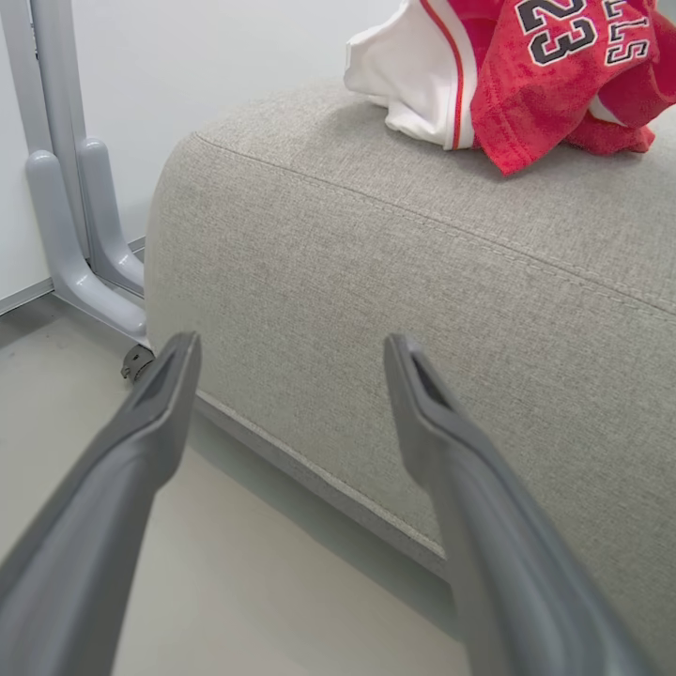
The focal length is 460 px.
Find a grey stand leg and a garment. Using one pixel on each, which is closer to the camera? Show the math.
Grey stand leg: pixel (79, 287), depth ≈ 57.7 cm
Garment: pixel (505, 76), depth ≈ 24.5 cm
Comparison: 24.5 < 57.7
Answer: garment
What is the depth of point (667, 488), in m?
0.21
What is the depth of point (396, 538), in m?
0.36
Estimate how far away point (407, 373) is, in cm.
9.2
